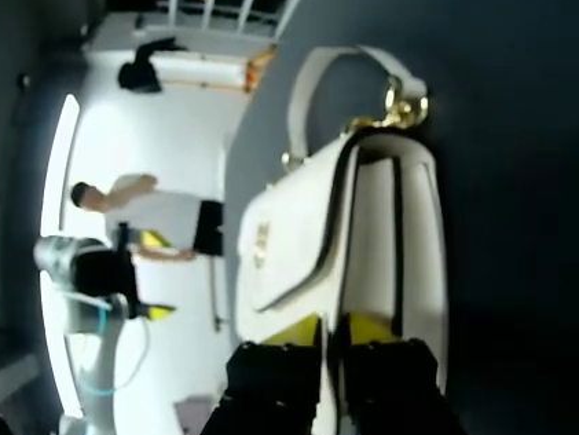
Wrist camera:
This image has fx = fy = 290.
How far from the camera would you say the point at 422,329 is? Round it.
~0.1 m
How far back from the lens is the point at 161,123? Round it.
~2.8 m
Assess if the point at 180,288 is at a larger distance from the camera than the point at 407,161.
yep
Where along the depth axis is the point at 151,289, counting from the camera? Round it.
~2.6 m
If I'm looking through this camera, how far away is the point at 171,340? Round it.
~2.6 m
